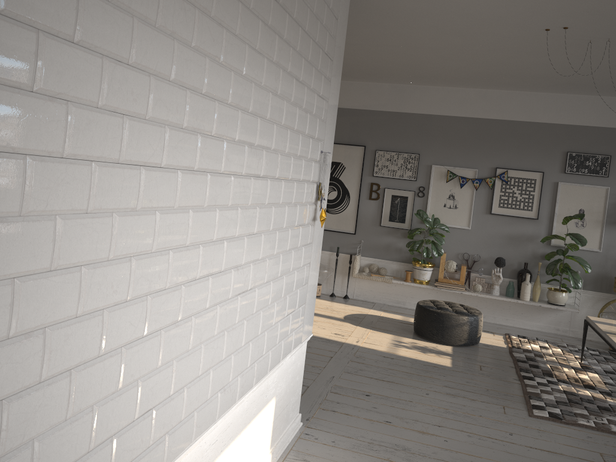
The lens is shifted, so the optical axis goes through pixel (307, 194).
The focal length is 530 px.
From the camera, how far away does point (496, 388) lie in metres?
4.47

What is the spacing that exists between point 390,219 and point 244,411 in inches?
199

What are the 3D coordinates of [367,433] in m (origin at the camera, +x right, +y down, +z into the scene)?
(0.38, 1.53, 3.40)

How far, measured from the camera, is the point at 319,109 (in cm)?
294

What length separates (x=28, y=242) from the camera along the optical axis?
1045mm

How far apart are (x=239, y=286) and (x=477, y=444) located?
2.27 m

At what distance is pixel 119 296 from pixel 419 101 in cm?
632

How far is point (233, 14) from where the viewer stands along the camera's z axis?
70.4 inches

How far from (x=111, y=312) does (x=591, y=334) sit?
6.73m

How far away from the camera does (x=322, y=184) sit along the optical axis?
126 inches

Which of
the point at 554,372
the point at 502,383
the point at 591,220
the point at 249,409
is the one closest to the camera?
the point at 249,409

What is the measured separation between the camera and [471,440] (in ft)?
11.4

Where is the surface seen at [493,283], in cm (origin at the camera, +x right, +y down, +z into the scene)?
(234, 112, 672)

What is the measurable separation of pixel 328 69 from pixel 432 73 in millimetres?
3659

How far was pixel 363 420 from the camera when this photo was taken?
3582mm

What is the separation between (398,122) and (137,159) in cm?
618

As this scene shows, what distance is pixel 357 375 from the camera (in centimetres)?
443

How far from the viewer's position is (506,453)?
3339 mm

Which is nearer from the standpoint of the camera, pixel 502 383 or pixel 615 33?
pixel 615 33

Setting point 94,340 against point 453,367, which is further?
point 453,367

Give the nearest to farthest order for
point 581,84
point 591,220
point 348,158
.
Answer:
1. point 581,84
2. point 591,220
3. point 348,158

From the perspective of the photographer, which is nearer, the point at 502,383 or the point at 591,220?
the point at 502,383

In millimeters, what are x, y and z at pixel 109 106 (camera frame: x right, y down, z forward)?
(-461, -205, 1234)
